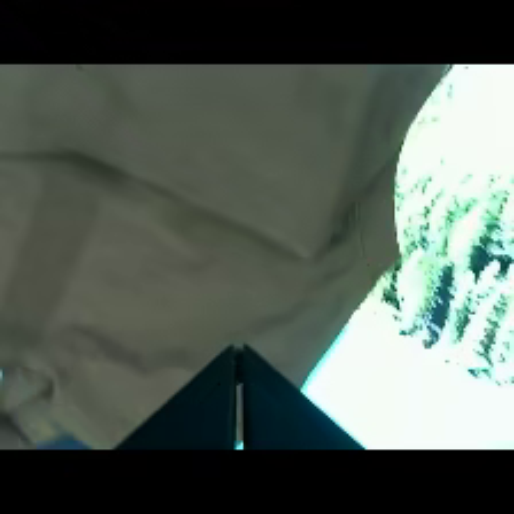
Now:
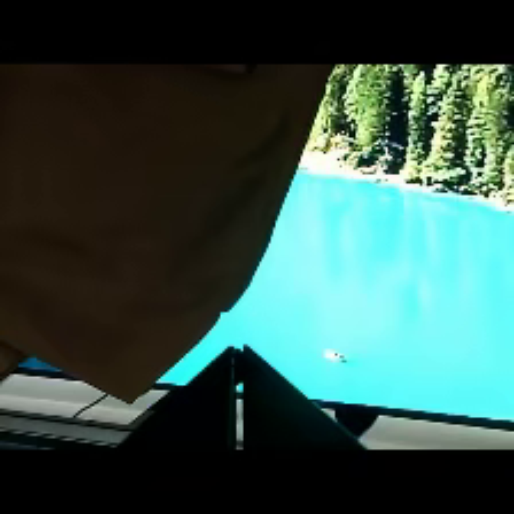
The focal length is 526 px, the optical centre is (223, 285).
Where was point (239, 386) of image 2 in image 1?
on the gripper
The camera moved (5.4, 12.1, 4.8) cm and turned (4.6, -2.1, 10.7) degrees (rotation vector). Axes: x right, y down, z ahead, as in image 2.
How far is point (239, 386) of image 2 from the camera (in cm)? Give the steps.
Same point in image 1: it moves with the camera, so can't triangulate
Estimated depth: about 14.9 cm
